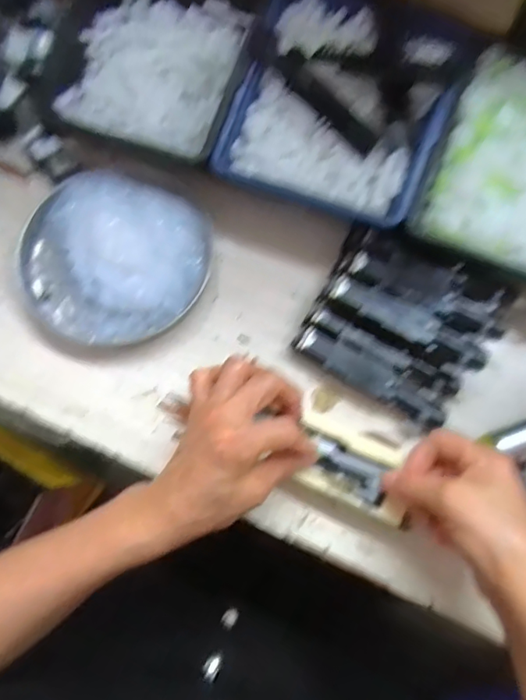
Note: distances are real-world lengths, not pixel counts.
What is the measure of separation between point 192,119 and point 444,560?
383mm

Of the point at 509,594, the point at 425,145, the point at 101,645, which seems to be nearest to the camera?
the point at 509,594

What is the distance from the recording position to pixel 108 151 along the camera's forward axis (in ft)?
1.391

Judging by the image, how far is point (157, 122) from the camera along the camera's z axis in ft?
1.393

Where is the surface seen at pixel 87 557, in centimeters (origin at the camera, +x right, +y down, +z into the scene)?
(-10.3, 12.2, 31.3)

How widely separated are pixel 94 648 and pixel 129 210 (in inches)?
11.59

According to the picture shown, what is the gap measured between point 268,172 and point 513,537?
0.946 feet

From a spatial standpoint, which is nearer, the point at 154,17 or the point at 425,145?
the point at 425,145

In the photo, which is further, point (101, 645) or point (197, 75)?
point (197, 75)

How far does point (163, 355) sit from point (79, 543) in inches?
5.63

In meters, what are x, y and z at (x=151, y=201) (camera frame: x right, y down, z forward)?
(-0.086, -0.115, 0.412)

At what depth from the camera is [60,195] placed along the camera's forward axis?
1.382 feet

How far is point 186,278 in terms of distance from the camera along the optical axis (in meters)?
0.406

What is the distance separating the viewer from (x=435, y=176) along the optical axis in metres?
0.387

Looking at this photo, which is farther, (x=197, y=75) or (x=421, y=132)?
(x=197, y=75)

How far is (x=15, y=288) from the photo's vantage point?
0.415 metres

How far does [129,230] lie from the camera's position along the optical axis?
1.294ft

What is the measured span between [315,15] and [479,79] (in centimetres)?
12.9

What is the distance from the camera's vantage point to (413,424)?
38.0 cm

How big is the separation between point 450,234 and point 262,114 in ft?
0.538

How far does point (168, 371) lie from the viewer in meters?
0.397

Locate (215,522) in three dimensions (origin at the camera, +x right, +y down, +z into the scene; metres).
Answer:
(-0.028, 0.103, 0.316)

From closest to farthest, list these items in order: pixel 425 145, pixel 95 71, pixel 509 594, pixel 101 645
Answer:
pixel 509 594 < pixel 101 645 < pixel 425 145 < pixel 95 71
